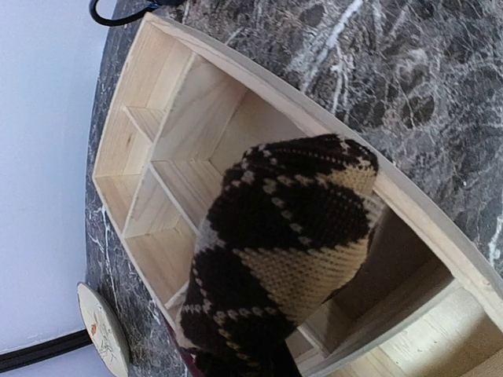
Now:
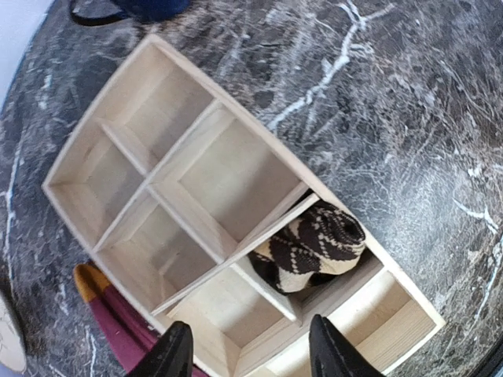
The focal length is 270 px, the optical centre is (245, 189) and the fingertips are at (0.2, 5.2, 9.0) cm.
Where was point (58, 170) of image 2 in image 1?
[99, 163]
